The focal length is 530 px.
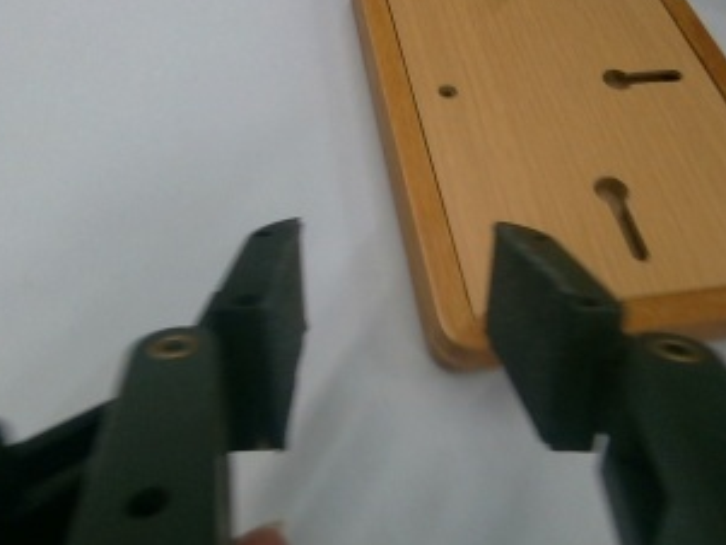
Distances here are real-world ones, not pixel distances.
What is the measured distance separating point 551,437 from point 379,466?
61mm

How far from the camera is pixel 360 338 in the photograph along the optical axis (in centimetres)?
15.2

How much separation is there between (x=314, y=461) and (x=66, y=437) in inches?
2.99

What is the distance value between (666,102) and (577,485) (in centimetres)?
12.2

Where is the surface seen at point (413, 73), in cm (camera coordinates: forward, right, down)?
(16.9, 1.6, -6.4)

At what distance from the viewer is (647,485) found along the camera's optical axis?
63 millimetres

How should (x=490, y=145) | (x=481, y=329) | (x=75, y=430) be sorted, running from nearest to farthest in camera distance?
(x=75, y=430) < (x=481, y=329) < (x=490, y=145)

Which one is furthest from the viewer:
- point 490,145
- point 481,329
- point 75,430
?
point 490,145

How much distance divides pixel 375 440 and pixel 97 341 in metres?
0.083

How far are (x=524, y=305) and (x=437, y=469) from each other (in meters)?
0.063

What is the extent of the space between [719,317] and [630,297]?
0.024m

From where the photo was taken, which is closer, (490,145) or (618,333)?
(618,333)

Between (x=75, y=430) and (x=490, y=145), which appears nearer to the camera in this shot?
(x=75, y=430)

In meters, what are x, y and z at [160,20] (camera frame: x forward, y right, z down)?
(0.209, -0.081, -0.101)

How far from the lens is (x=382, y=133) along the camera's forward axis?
0.592 feet

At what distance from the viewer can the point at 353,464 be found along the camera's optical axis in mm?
135

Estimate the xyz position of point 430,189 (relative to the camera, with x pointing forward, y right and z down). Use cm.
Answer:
(14.8, 1.9, -2.3)

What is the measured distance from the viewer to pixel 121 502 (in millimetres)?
51

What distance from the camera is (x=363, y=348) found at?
0.493 feet

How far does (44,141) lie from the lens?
18.0cm

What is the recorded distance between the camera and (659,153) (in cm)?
15.7

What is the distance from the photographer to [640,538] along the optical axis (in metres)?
0.064

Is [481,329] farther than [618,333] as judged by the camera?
Yes
